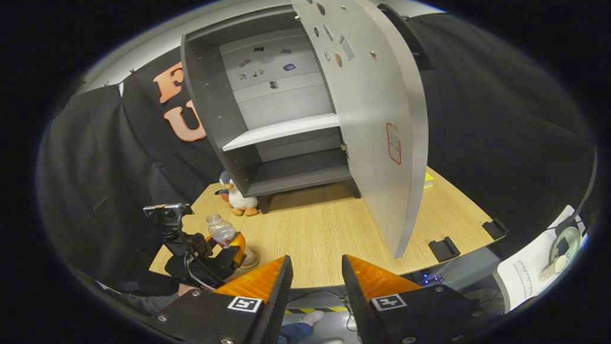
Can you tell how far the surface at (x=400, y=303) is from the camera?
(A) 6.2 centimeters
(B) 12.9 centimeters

(A) 6.2 centimeters

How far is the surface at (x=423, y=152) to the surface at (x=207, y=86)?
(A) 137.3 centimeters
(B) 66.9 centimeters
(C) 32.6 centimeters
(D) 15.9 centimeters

(B) 66.9 centimeters

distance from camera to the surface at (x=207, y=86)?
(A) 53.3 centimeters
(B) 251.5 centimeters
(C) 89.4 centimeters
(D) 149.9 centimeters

(A) 53.3 centimeters

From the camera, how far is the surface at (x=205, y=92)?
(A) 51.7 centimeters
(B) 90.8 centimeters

(A) 51.7 centimeters

